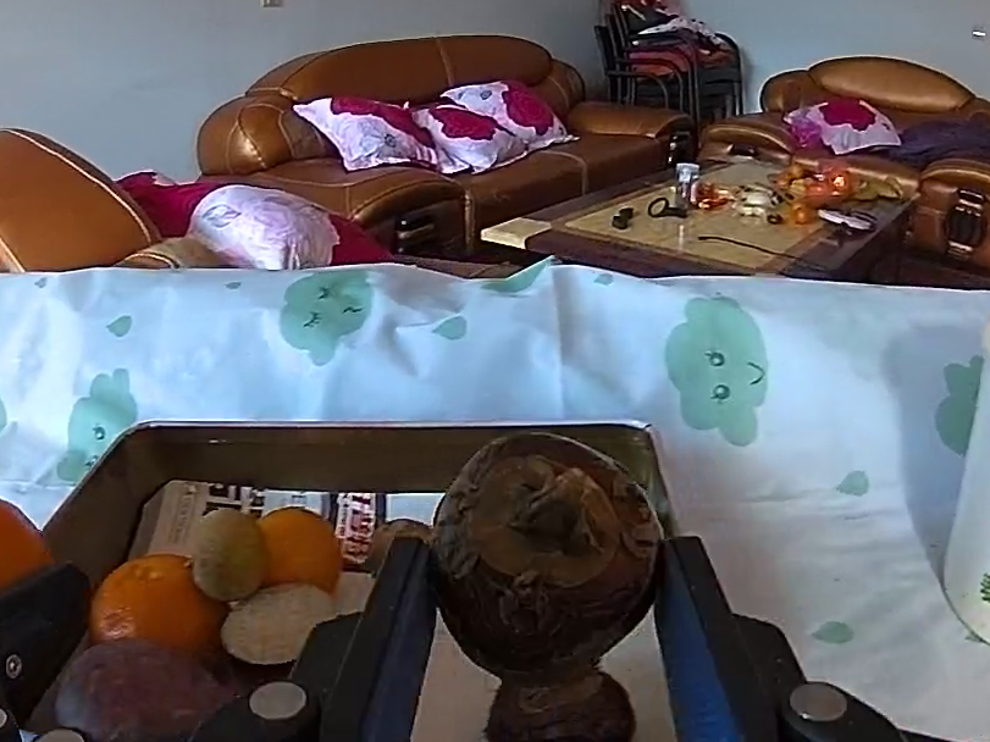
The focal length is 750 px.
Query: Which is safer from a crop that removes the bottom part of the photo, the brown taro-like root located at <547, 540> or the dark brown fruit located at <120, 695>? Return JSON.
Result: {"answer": "the brown taro-like root"}
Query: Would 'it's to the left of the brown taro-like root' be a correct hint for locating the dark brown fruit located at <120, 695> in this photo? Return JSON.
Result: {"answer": "yes"}
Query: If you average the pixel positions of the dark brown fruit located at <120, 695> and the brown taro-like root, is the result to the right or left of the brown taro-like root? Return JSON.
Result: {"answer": "left"}
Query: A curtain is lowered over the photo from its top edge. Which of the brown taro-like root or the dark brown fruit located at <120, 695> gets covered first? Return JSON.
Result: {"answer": "the brown taro-like root"}
